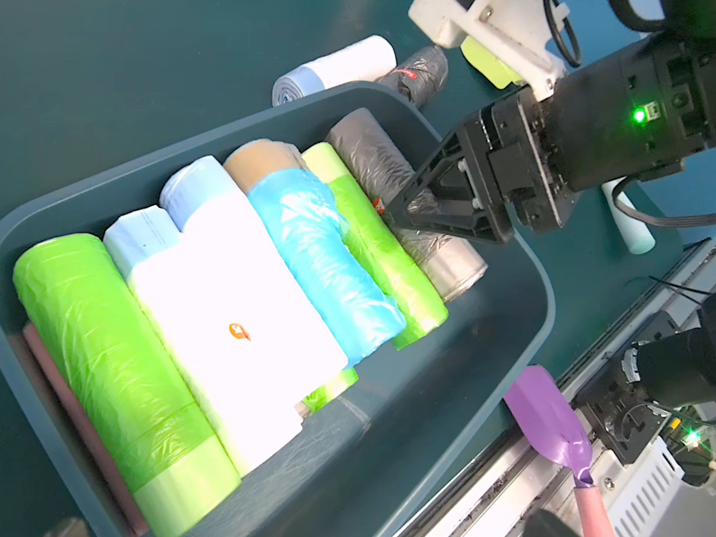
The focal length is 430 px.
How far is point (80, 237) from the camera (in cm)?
22.0
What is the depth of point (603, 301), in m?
0.480
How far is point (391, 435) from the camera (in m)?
0.311
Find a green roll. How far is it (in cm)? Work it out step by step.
Pixel: (106, 349)
Endpoints: (45, 241), (203, 517)
Span in the image = sqrt((203 - 45)**2 + (517 - 241)**2) = 318 px
Physical span ~ 14.3 cm
Depth = focal length * physical span / span in the image = 430 * 14.3 / 318 = 19.3 cm
